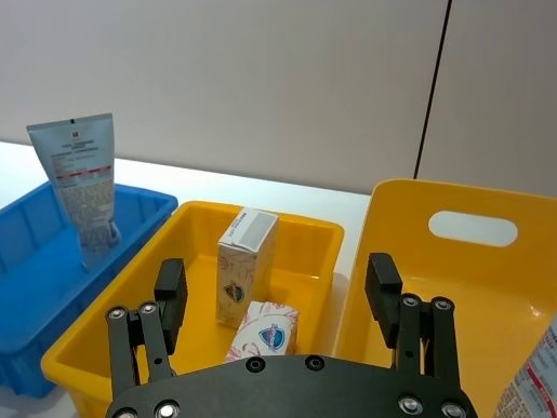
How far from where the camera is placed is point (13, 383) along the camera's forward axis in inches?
12.72

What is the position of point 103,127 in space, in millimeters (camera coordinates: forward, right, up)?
(394, -165, 76)

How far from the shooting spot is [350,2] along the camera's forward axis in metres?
0.48

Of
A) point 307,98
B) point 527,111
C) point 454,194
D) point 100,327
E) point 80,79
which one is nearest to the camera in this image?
point 100,327

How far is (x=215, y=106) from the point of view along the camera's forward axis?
60.5cm

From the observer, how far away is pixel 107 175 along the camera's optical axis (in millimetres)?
408

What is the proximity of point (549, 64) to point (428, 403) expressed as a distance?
0.47 meters

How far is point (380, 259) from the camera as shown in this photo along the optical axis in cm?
17.5

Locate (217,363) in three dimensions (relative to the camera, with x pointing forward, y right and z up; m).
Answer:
(0.355, -0.051, -0.131)

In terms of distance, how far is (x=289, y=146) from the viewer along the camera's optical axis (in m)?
0.60

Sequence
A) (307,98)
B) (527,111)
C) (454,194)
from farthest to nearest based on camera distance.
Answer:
1. (307,98)
2. (527,111)
3. (454,194)

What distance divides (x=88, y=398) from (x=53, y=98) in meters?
0.57

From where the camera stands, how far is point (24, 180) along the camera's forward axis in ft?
2.10

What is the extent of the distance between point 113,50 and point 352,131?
1.183ft

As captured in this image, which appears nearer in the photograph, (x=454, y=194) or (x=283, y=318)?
(x=283, y=318)

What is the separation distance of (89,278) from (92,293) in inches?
0.54

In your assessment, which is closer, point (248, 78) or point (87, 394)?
point (87, 394)

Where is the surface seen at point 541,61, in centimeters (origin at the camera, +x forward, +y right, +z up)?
(46.0, 27.6, 15.6)

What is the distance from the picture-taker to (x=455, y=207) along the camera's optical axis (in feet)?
1.34

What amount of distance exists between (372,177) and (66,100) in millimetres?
500

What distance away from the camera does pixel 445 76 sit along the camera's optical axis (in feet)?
1.62

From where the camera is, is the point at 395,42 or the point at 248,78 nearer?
the point at 395,42

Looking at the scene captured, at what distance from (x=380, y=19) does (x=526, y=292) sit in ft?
1.08
